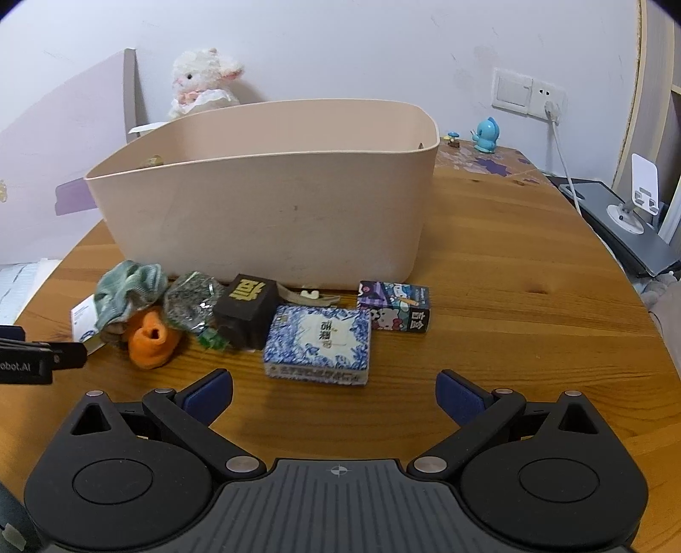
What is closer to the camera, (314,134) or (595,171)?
(314,134)

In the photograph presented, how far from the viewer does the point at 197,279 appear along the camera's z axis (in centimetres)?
22.6

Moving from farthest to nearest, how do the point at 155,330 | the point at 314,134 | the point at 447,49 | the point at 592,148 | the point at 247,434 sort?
the point at 592,148, the point at 447,49, the point at 314,134, the point at 155,330, the point at 247,434

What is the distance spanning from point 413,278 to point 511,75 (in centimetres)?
55.5

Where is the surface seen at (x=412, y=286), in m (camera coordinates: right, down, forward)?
(0.052, -0.008, 0.221)

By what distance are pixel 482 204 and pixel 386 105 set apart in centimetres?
17.1

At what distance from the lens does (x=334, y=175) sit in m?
0.167

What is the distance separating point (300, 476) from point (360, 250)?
0.559 feet

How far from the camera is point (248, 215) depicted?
19.2 centimetres

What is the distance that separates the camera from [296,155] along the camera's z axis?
159mm

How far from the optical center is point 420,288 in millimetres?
220

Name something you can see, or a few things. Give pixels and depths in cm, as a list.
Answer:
- beige bin (264, 212): 18.9 cm
- table (510, 297): 24.2 cm
- blue-patterned box (317, 342): 19.0 cm

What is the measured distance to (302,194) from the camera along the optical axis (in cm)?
17.8

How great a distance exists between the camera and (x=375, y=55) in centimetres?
47.9

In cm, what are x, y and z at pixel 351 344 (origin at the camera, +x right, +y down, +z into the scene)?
(0.8, 2.7, 18.8)

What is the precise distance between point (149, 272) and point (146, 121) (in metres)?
0.640

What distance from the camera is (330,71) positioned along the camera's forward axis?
0.511 m

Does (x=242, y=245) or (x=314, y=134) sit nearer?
(x=242, y=245)
